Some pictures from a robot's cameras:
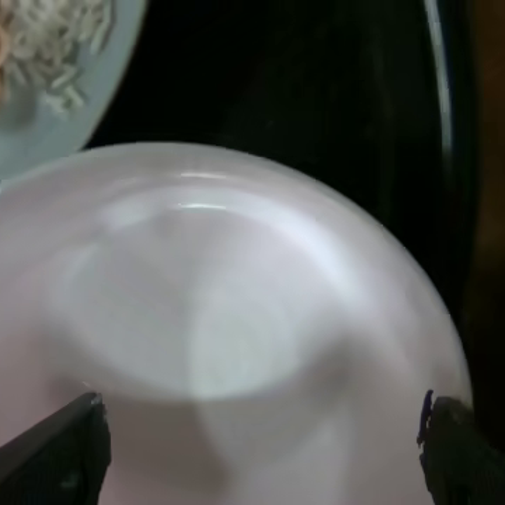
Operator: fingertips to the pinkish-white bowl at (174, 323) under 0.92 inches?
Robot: no
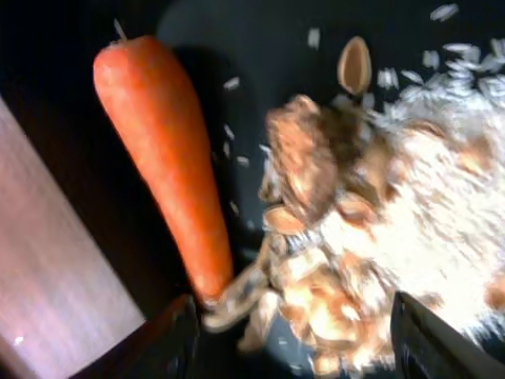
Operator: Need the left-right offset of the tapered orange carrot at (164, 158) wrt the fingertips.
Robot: left by 1.9 inches
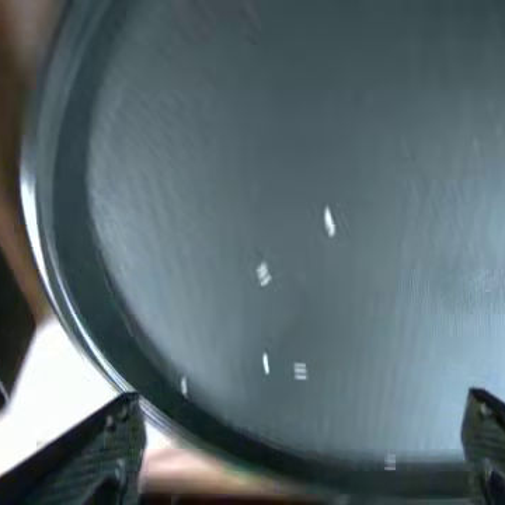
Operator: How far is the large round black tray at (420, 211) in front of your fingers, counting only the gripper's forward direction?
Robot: about 3.9 inches
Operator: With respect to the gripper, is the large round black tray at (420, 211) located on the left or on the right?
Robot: right
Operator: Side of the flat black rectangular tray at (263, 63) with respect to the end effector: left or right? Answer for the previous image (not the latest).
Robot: left
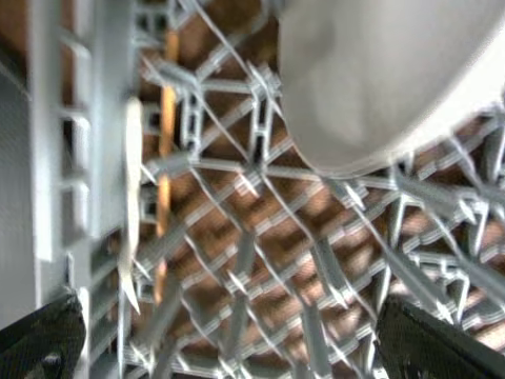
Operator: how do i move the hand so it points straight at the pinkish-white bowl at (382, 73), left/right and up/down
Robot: right by 2.1 inches, up by 2.3 inches
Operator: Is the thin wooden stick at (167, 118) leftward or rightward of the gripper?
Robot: left
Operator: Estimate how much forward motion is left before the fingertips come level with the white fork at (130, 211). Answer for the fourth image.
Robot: about 6.3 inches
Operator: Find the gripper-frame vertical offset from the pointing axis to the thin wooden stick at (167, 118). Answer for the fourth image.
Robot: up by 0.6 inches
